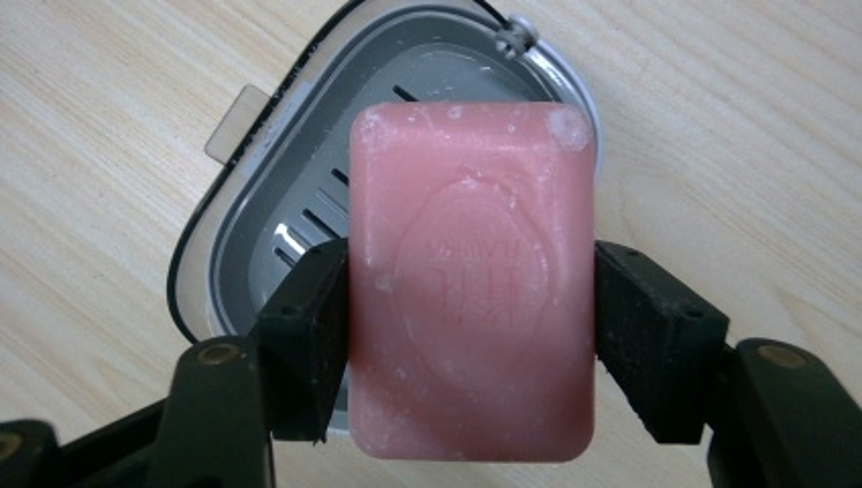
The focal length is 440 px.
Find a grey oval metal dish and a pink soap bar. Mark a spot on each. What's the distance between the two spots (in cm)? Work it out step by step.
Grey oval metal dish: pixel (397, 51), depth ≈ 13.4 cm
Pink soap bar: pixel (470, 171), depth ≈ 8.4 cm
Gap across the image ≈ 4.8 cm
Depth gap = 13.4 - 8.4 = 5.0 cm
Straight-line distance = √(gap across the image² + depth gap²) = √(4.8² + 5.0²) = 6.9 cm
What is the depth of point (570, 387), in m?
0.086
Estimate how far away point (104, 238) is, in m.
0.186
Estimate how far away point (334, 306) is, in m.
0.081
